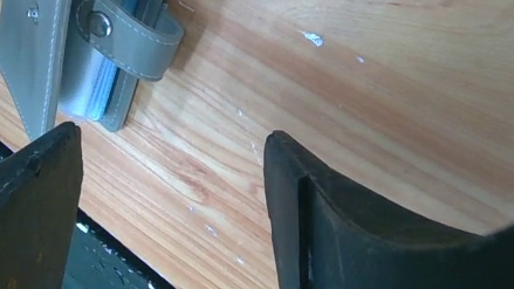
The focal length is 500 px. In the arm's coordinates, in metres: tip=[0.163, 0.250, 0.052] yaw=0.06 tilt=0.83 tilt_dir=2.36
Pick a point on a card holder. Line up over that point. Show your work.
Card holder: pixel (88, 31)
Going straight down, the gripper lands at: (239, 99)
Offset right in the picture ≈ -0.044 m
Offset up in the picture ≈ 0.025 m
Picture right, in the arm's axes = (cos(yaw), sin(yaw)) = (cos(0.06), sin(0.06)) = (0.998, 0.060)
Picture up, in the arm's axes = (-sin(yaw), cos(yaw)) = (-0.060, 0.998)
Move = offset right × picture right + offset up × picture up = -0.044 × (0.998, 0.060) + 0.025 × (-0.060, 0.998) = (-0.045, 0.022) m
Target = tip + move = (0.163, 0.250) + (-0.045, 0.022) = (0.118, 0.272) m
Length of the move = √((-0.045)² + 0.022²) = 0.050 m
Lined up already (within 0.02 m)? 0.050 ≥ 0.02, so no
